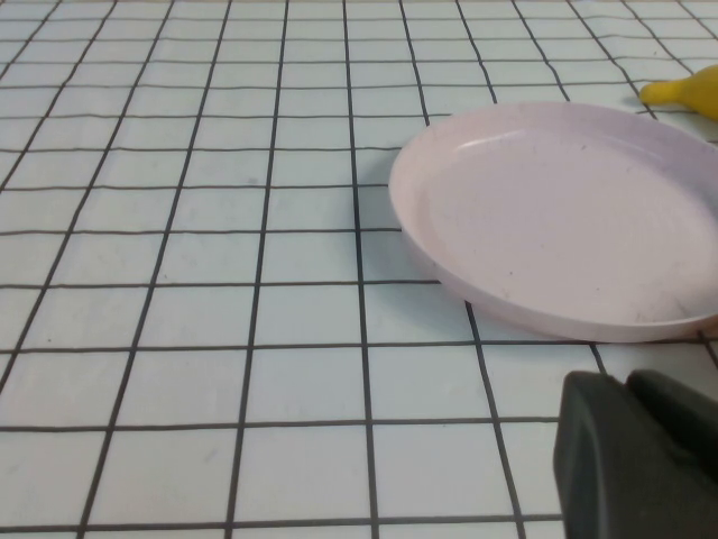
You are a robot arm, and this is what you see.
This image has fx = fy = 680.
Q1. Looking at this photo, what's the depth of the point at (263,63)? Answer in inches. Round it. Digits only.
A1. 19

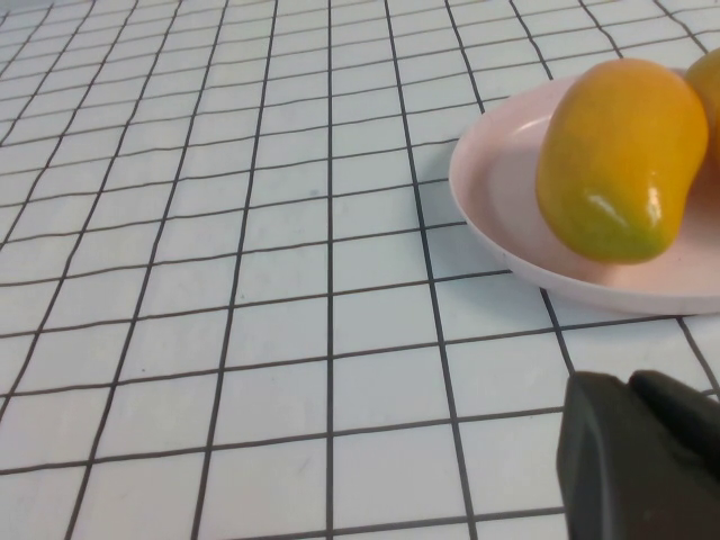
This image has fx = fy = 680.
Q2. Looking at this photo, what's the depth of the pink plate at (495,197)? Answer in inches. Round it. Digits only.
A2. 14

